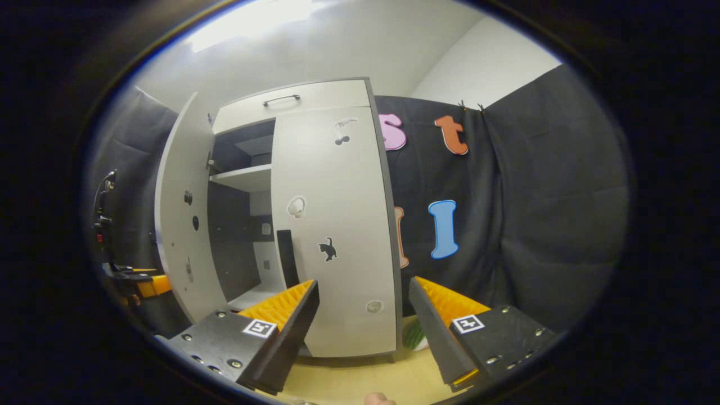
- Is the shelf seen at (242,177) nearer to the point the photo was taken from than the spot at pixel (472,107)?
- yes
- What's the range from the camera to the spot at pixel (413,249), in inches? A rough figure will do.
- 32 inches
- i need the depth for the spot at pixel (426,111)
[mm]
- 885 millimetres
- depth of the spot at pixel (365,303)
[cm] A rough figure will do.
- 38 centimetres
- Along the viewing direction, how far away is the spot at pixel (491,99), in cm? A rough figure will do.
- 81 centimetres
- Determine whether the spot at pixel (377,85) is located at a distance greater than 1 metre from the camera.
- yes
